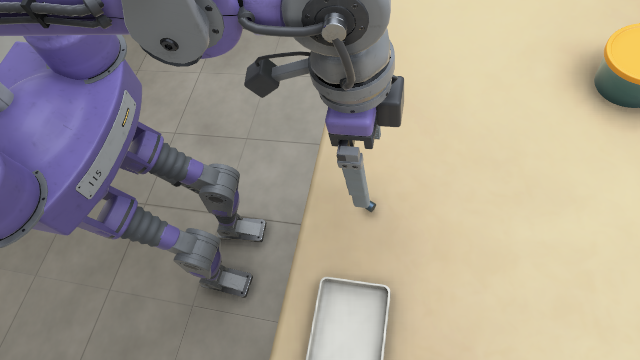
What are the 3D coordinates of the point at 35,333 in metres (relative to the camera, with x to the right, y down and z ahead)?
(-1.044, 0.563, 1.513)

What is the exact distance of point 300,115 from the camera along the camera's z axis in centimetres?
175.7

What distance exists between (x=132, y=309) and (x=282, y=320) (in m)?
1.18

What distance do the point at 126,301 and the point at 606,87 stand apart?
1.55 metres

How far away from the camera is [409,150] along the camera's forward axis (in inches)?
24.19

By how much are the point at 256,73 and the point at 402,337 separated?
353mm

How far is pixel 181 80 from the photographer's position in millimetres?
1985

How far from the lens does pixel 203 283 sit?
4.560 ft

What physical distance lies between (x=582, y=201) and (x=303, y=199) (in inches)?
43.76

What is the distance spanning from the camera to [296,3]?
24.6cm

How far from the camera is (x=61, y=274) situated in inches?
63.30

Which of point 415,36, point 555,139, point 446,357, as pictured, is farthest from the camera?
point 415,36

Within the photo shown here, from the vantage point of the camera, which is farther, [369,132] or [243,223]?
[243,223]

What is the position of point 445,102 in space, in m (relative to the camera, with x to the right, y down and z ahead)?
(0.195, -0.121, 0.642)

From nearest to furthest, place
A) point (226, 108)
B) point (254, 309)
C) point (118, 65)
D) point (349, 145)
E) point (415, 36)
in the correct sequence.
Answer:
point (349, 145)
point (415, 36)
point (118, 65)
point (254, 309)
point (226, 108)

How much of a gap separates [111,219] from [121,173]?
0.94 m

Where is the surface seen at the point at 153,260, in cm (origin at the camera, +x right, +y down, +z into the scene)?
(-63.2, 30.5, 156.4)

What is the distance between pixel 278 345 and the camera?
20.46 inches

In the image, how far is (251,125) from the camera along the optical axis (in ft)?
5.84

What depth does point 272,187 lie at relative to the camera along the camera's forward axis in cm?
161.8

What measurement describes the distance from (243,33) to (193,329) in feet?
4.60

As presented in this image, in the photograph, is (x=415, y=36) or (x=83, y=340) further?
(x=83, y=340)

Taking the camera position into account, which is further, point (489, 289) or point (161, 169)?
point (161, 169)
